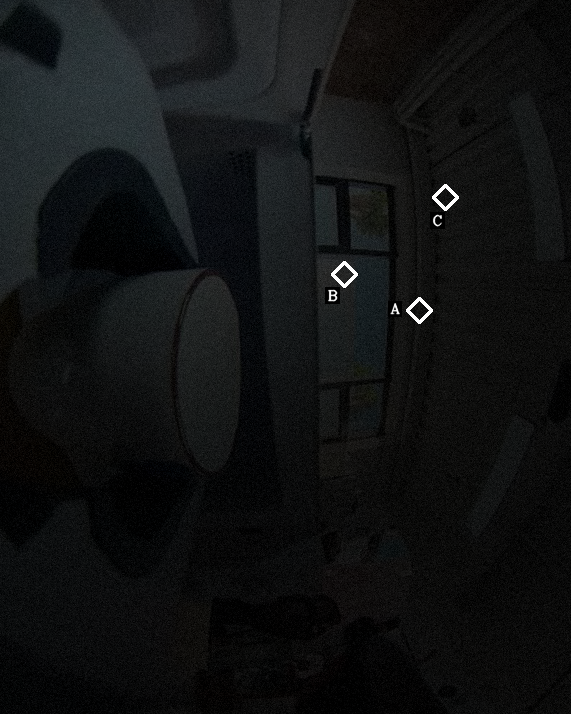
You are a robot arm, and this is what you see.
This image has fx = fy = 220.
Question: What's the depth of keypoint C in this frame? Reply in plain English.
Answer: The estimated depth of keypoint C from the camera is 200 cm.

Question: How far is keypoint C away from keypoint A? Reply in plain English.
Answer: From keypoint C to keypoint A it is 156 cm.

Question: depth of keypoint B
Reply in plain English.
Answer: From where the picture was taken, keypoint B is about 260 cm away.

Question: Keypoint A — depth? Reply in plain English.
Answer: From the lens, keypoint A is about 234 cm away.

